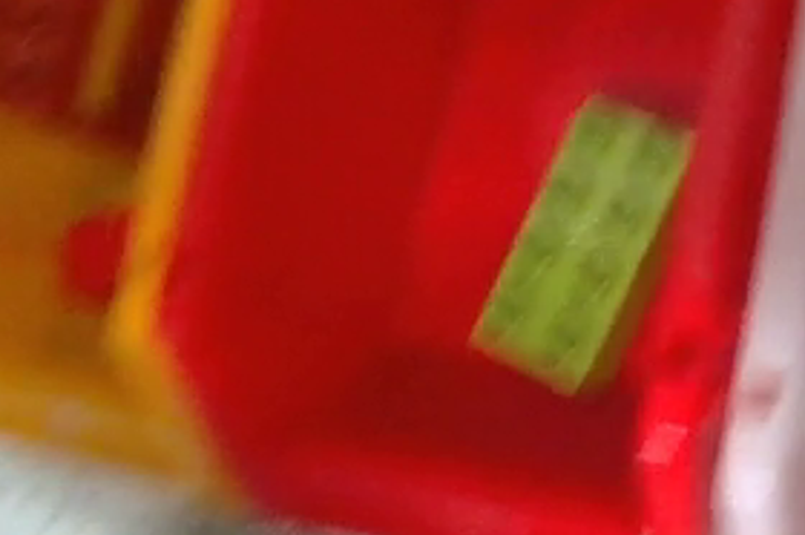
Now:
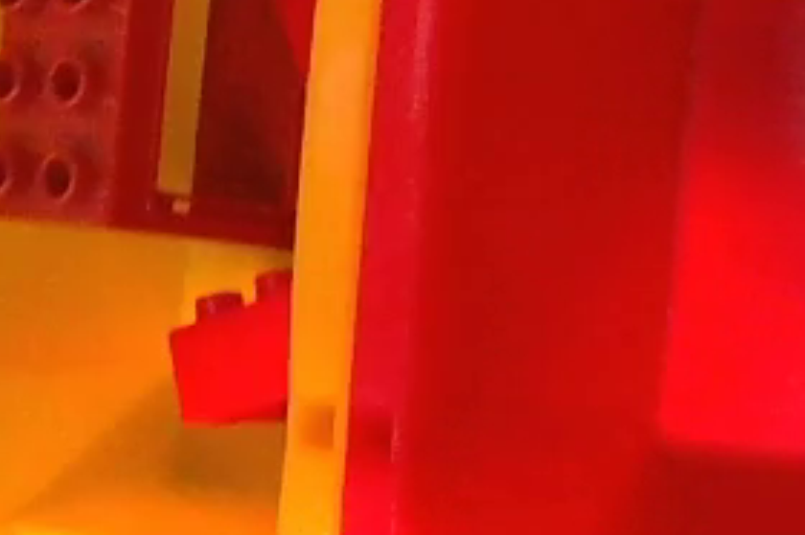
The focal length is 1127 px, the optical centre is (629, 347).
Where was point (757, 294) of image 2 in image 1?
[464, 248]
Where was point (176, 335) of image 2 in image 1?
[75, 225]
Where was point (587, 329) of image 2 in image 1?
[340, 246]
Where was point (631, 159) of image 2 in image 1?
[387, 146]
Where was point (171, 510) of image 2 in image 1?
[43, 359]
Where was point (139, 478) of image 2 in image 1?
[22, 342]
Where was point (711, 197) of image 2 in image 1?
[445, 183]
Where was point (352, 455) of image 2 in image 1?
[166, 276]
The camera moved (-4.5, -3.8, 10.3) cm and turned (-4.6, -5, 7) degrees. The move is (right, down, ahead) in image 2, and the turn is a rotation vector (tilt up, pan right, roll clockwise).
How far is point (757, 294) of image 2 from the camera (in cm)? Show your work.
Same point in image 1: (464, 248)
Lens distortion: small
With the camera's turn undone = (464, 248) rotated by (4.6, 5, -7) degrees = (546, 172)
Shift in x = 546 - 757 = -211 px
Pixels from centre = 546 - 629 = -83 px
Depth = (focal length × move right - pixels from centre × move ahead) / shift = (1127 × (-4.5) - (-83) × 10.3) / (-211) = (-5071.5 - (-854.9)) / (-211) = -4216.6 / (-211) = 20.0 cm
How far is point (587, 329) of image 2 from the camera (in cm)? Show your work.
Same point in image 1: (340, 246)
Lens distortion: small
With the camera's turn undone = (340, 246) rotated by (4.6, 5, -7) degrees = (425, 187)
Shift in x = 425 - 587 = -162 px
Pixels from centre = 425 - 629 = -204 px
Depth = (focal length × move right - pixels from centre × move ahead) / shift = (1127 × (-4.5) - (-204) × 10.3) / (-162) = (-5071.5 - (-2101.2)) / (-162) = -2970.3 / (-162) = 18.3 cm
